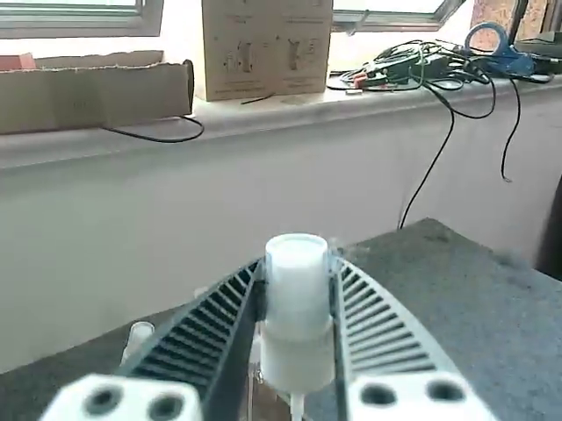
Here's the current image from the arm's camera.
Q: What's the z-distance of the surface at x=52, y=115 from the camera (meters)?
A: Roughly 0.370 meters from the viewpoint.
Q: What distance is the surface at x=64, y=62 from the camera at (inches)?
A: I'd estimate 18.7 inches.
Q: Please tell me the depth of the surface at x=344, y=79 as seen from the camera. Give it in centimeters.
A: The camera is 72.5 centimeters from the surface at x=344, y=79.
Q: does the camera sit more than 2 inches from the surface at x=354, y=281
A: Yes.
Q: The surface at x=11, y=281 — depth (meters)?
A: Somewhere near 0.418 meters.
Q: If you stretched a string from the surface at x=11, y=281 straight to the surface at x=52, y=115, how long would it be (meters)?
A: I'd say 0.185 meters.
